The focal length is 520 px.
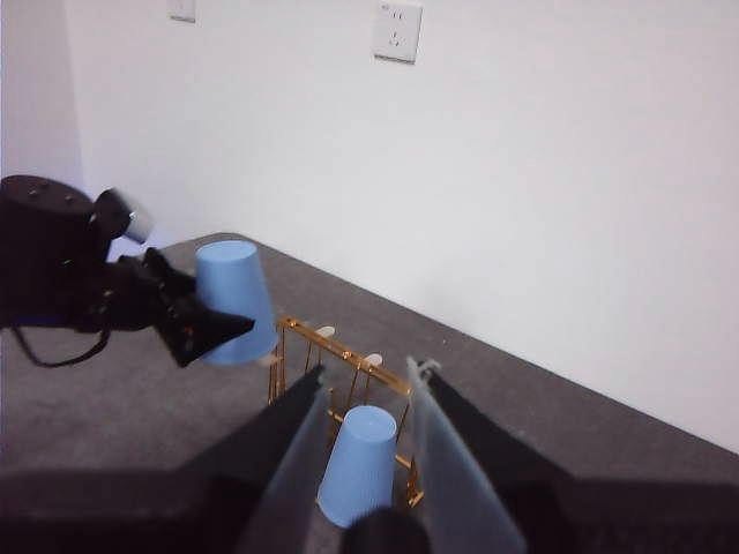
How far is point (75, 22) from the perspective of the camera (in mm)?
1298

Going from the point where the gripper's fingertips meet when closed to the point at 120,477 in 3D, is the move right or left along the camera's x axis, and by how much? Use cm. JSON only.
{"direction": "left", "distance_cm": 2.9}

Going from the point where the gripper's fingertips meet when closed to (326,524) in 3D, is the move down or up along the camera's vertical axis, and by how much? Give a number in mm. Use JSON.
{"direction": "down", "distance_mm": 255}

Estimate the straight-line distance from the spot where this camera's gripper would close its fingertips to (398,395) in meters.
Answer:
0.708

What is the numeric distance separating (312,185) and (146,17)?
54.6cm

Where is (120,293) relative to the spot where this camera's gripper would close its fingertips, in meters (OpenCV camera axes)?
(-0.196, -0.016, 0.273)

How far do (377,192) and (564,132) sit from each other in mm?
363

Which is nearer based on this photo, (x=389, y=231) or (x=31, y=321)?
(x=31, y=321)

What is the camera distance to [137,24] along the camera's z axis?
3.885 feet

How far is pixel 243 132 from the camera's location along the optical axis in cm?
113.3

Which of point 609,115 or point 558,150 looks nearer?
point 609,115

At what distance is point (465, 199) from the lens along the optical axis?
91.4 centimetres

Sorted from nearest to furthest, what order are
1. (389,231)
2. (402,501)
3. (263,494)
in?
(263,494) < (402,501) < (389,231)

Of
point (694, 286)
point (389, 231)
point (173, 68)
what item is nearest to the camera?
point (694, 286)

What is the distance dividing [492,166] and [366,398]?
430 millimetres

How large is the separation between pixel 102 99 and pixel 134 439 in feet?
3.404

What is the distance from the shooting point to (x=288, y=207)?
114.8 cm

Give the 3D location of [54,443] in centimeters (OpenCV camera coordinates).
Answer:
(-39.8, 20.7, 64.1)

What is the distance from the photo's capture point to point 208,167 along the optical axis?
4.041 feet

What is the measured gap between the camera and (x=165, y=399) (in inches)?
28.90

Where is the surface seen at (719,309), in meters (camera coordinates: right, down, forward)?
(0.494, 0.050, 0.757)

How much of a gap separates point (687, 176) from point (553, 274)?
0.797ft

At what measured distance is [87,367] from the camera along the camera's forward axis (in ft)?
2.522

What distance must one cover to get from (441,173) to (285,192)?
381 mm

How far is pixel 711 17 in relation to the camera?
64.8cm

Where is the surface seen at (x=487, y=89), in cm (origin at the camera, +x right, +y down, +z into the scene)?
(17.3, -29.5, 82.7)

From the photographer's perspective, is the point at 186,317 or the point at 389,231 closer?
the point at 186,317
